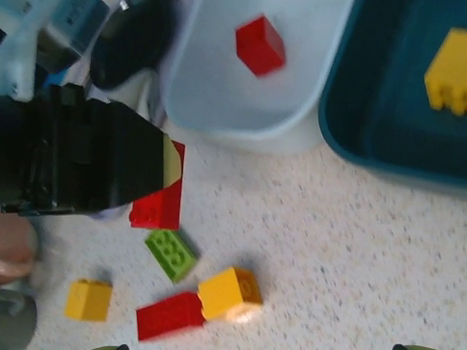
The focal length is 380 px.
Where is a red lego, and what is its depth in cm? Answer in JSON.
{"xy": [260, 47], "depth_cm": 34.2}
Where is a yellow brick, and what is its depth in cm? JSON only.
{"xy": [89, 295], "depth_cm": 39.4}
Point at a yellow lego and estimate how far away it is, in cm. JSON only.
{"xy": [461, 70], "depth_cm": 24.7}
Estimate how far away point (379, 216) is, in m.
0.29
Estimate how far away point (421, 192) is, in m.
0.28
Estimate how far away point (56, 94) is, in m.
0.18
